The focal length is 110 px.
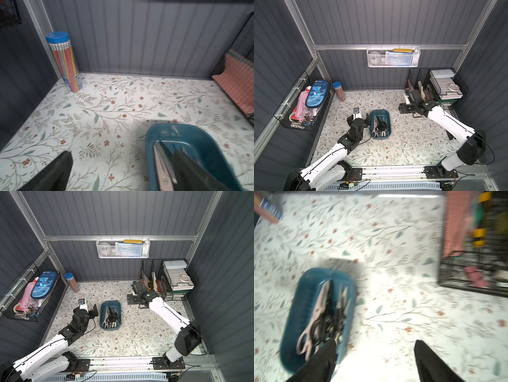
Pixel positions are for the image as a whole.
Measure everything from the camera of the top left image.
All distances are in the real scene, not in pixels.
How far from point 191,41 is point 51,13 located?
60.8 cm

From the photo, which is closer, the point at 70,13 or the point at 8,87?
the point at 8,87

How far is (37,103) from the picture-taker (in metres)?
0.451

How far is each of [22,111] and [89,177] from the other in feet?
1.180

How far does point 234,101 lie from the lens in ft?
1.426

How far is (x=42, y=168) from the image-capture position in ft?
0.841

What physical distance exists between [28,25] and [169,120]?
623 mm

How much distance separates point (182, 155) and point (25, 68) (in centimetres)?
54.8

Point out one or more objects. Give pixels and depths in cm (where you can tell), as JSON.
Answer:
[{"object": "pink scissors", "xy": [163, 163], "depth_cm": 26.9}, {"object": "box", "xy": [150, 148]}]

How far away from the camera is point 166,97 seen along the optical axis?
1.474ft

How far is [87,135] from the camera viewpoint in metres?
0.322

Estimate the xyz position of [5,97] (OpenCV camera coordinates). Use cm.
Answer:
(-39.8, 0.5, 32.5)

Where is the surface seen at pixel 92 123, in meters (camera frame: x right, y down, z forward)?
(-0.115, 0.087, 0.352)

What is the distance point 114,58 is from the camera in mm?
540

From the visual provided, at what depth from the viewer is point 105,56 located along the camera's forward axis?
0.539 meters

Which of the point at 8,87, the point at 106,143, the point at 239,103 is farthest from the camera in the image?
the point at 239,103

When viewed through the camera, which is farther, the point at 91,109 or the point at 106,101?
the point at 106,101

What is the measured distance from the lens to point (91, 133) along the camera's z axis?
328 millimetres
